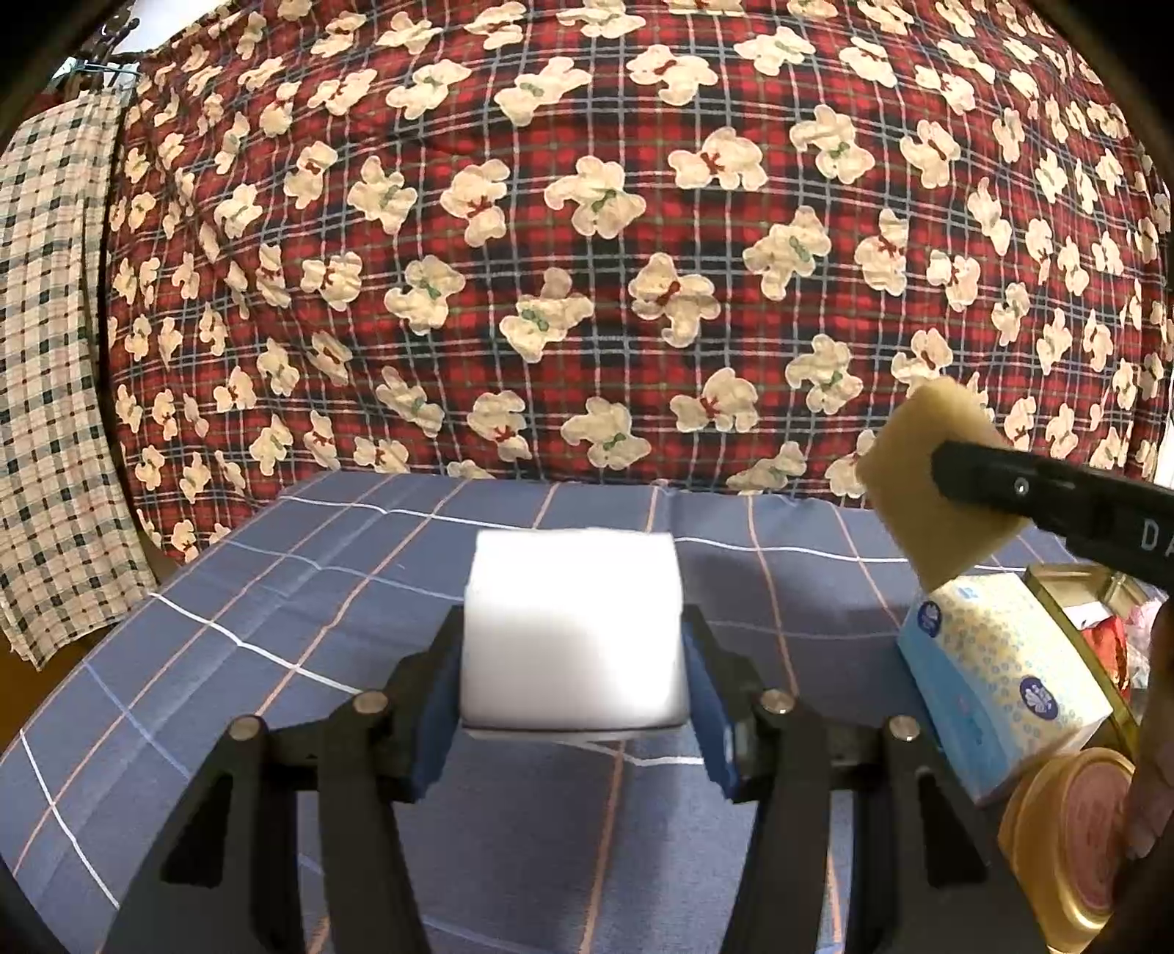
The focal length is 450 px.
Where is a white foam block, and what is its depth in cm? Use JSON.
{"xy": [572, 631], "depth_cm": 10.3}
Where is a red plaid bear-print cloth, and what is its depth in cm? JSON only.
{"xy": [588, 219], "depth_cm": 29.5}
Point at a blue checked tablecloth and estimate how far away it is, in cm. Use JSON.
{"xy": [294, 588], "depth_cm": 26.7}
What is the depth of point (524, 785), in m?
0.157
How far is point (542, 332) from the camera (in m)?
0.350
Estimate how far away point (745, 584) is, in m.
0.282
